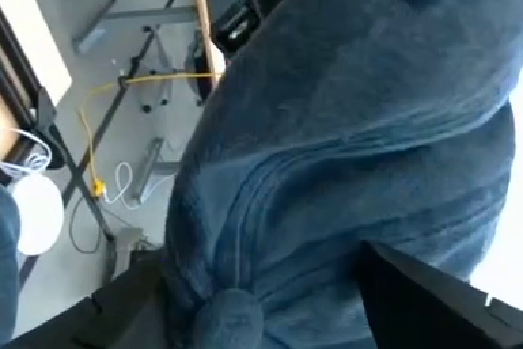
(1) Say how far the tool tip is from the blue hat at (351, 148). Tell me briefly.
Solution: Measured from the fingertips, the blue hat at (351, 148) is 0.034 meters away.
